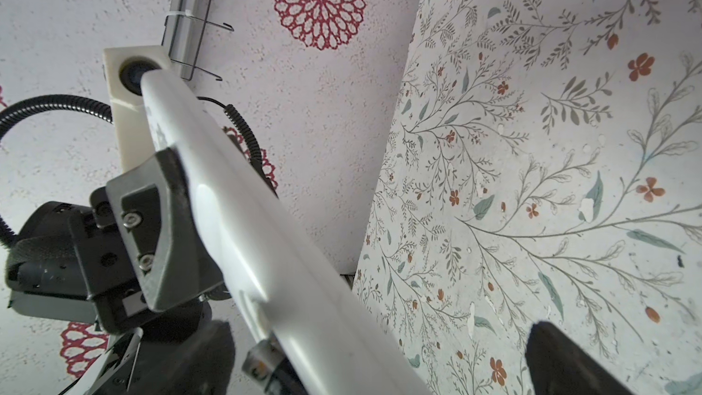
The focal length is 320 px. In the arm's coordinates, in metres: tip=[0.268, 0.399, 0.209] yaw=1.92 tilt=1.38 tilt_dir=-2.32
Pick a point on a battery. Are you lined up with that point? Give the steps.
Battery: at (275, 373)
Going straight down, the gripper lands at: (377, 339)
Offset right in the picture ≈ -0.010 m
Offset up in the picture ≈ -0.007 m
Picture right, in the arm's axes = (cos(yaw), sin(yaw)) = (cos(1.92), sin(1.92)) = (-0.342, 0.940)
Picture up, in the arm's axes = (-sin(yaw), cos(yaw)) = (-0.940, -0.342)
Move = offset right × picture right + offset up × picture up = -0.010 × (-0.342, 0.940) + (-0.007) × (-0.940, -0.342) = (0.010, -0.007) m
Target = tip + move = (0.268, 0.399) + (0.010, -0.007) = (0.278, 0.392) m
Distance to move = √(0.010² + (-0.007)²) = 0.012 m
Lined up (within 0.02 m)? 0.012 < 0.02, so yes
